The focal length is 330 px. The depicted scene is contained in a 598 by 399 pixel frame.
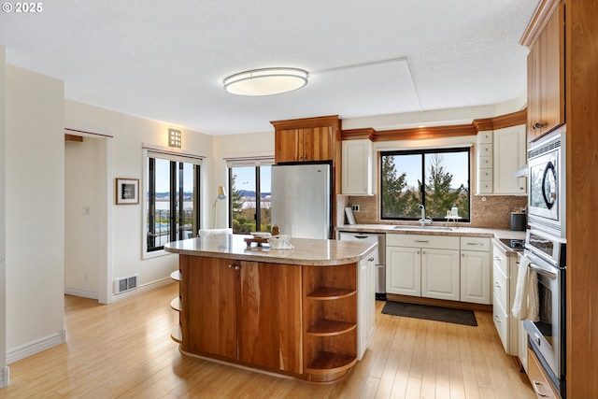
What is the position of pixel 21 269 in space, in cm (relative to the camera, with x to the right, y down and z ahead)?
(-240, 61, 284)

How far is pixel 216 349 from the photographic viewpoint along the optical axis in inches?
104

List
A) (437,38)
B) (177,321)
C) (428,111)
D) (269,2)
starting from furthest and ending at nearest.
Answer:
1. (428,111)
2. (177,321)
3. (437,38)
4. (269,2)

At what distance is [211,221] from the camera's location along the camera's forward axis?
6012mm

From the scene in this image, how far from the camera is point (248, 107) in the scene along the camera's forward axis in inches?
163

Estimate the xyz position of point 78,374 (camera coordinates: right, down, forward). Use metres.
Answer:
(-1.70, 1.35, 2.52)

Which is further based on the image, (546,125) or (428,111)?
(428,111)

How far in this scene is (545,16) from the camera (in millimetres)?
1865

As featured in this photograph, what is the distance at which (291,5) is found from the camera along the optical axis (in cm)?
189

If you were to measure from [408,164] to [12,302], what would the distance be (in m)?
4.79

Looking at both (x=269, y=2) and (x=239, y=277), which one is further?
(x=239, y=277)

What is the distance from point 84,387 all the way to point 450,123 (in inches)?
187

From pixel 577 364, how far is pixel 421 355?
1.36m

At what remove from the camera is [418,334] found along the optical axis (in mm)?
3246

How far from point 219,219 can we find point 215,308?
3.52 m

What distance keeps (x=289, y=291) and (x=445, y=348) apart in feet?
5.39

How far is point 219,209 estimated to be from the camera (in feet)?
19.7

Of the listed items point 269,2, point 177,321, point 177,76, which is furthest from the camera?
point 177,321

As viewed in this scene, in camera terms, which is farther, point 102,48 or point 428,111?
point 428,111

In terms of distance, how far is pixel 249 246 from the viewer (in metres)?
2.81

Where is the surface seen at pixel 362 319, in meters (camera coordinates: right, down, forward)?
(0.50, 0.95, 2.60)

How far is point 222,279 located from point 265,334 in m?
0.54

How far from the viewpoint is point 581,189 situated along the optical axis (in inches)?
62.2
